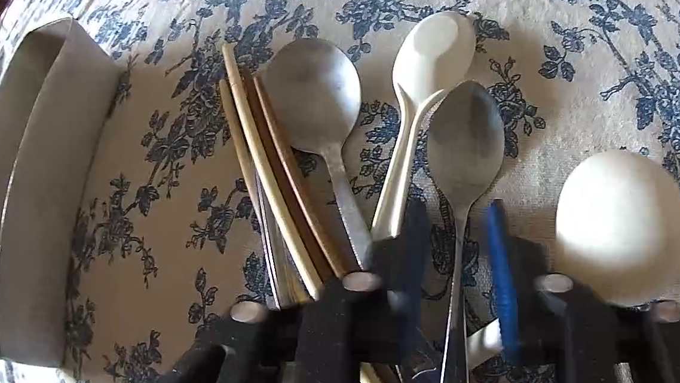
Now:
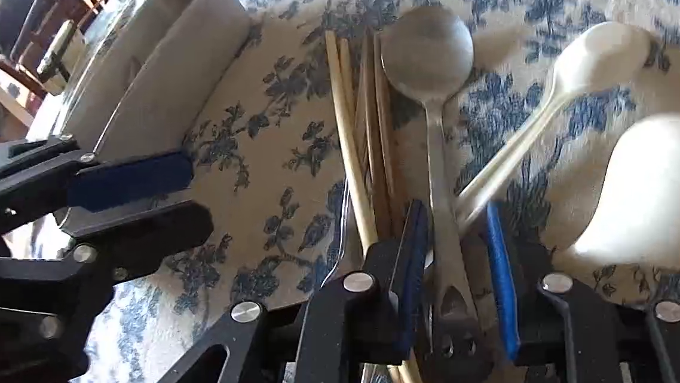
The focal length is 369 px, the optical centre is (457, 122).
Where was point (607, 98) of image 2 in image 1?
[514, 119]
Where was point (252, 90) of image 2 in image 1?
[132, 156]
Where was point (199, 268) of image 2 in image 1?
[139, 370]
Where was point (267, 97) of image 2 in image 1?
[150, 164]
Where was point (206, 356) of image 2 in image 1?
on the gripper
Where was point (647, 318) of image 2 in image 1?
on the gripper
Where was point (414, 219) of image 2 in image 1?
on the gripper
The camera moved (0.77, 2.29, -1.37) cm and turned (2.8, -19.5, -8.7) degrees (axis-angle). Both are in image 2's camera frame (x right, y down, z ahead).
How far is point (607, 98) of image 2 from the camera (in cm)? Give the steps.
In image 1: (514, 119)
Lens distortion: too large to triangulate
Depth ≈ 14.5 cm
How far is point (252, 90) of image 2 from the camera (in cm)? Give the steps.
In image 1: (132, 156)
Lens distortion: too large to triangulate
Depth ≈ 19.8 cm
